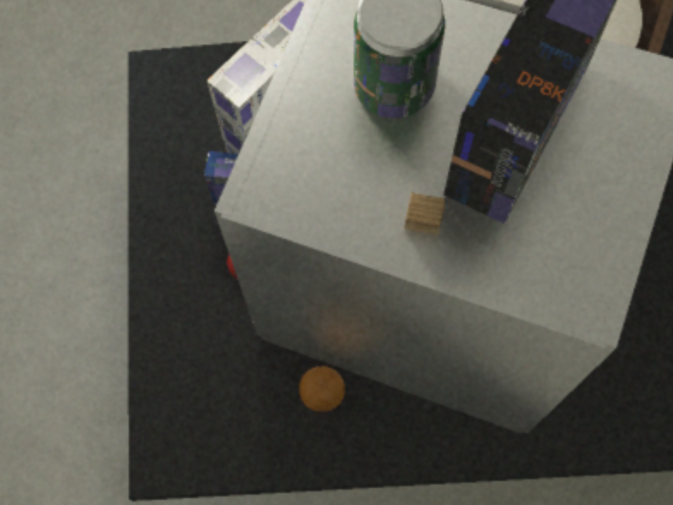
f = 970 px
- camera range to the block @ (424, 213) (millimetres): 930
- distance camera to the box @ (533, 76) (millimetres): 813
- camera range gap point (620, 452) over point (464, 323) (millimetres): 344
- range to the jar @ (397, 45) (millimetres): 872
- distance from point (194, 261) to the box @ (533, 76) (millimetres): 743
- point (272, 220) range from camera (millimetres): 955
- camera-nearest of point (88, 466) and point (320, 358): point (320, 358)
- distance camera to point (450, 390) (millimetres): 1266
